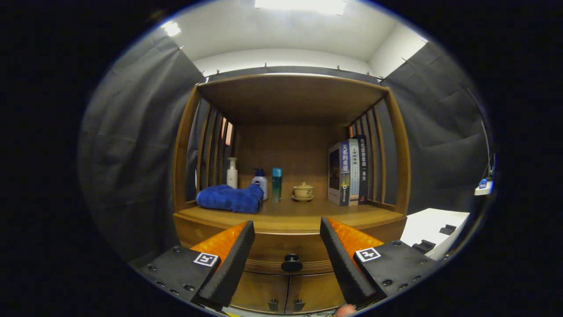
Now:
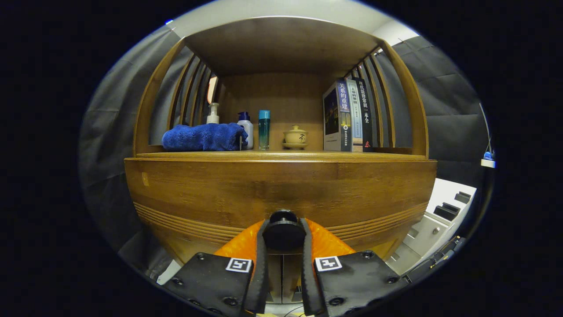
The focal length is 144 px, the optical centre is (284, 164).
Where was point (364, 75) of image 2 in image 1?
[365, 129]
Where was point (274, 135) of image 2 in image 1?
[285, 187]
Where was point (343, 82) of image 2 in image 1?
[346, 142]
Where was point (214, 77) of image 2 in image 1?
[230, 126]
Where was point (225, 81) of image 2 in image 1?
[240, 130]
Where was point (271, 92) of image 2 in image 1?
[282, 145]
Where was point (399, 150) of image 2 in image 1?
[386, 206]
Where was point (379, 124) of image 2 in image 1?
[374, 179]
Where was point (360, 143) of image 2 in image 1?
[356, 199]
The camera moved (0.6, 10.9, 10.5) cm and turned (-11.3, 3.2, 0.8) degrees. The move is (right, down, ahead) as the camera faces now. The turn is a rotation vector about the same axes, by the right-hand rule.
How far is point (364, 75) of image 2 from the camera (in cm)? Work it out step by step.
Match in image 1: (365, 129)
Lens distortion: too large to triangulate
Depth ≈ 34.3 cm
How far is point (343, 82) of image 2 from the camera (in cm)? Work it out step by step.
Match in image 1: (346, 142)
Lens distortion: too large to triangulate
Depth ≈ 34.9 cm
